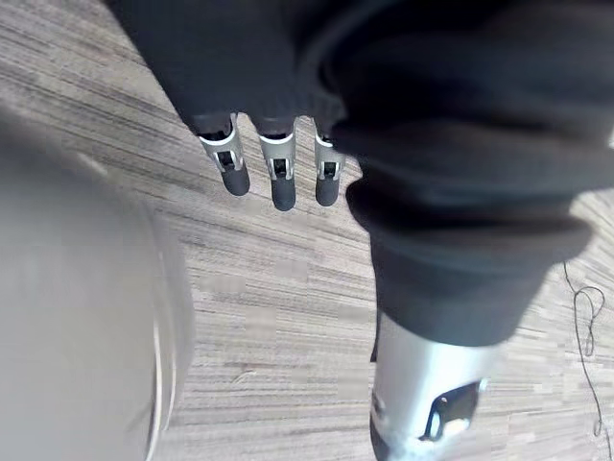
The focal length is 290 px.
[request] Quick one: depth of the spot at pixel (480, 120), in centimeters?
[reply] Maybe 4.9 cm.
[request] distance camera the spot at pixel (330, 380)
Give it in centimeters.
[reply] Estimated at 67.5 cm.
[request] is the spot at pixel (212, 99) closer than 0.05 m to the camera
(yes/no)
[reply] no
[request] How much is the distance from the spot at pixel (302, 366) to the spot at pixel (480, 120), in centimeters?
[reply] Approximately 66.3 cm.
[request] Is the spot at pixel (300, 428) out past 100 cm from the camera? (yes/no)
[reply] no
